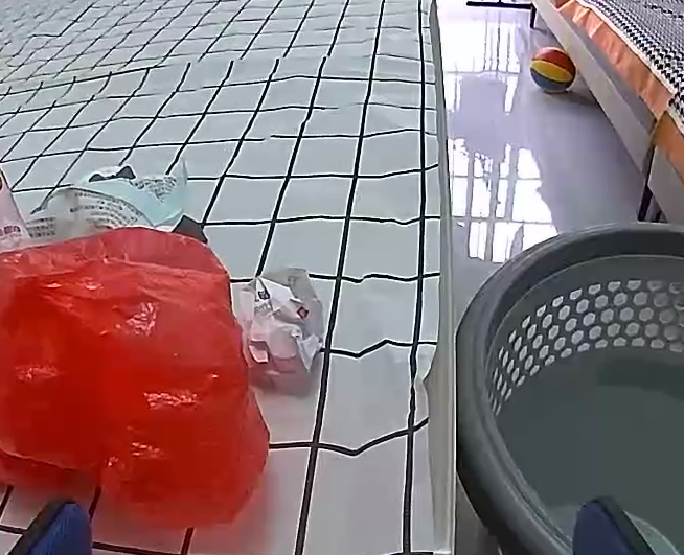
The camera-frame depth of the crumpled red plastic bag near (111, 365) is 15.4 cm.
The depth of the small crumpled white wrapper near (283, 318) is 23.9 cm.
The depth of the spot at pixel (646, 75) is 132.4 cm.
